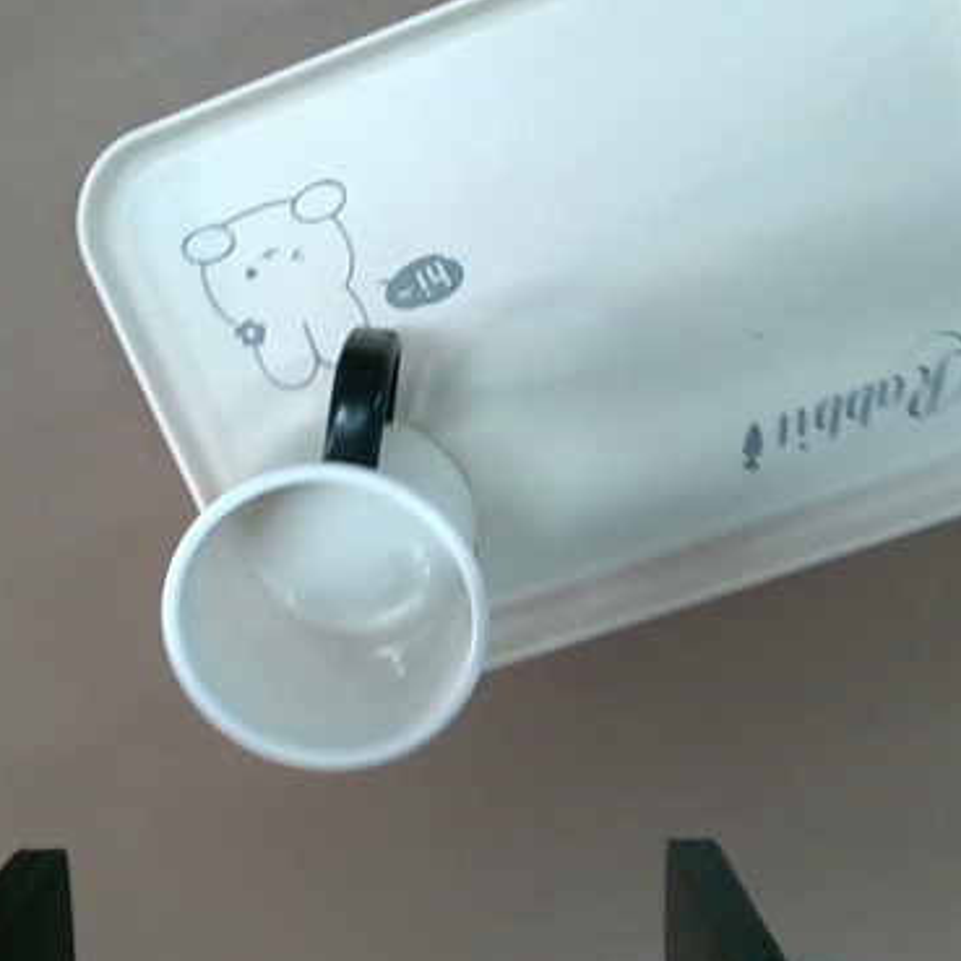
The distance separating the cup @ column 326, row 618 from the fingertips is 22.4cm.
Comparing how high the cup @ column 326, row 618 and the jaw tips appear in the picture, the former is higher.
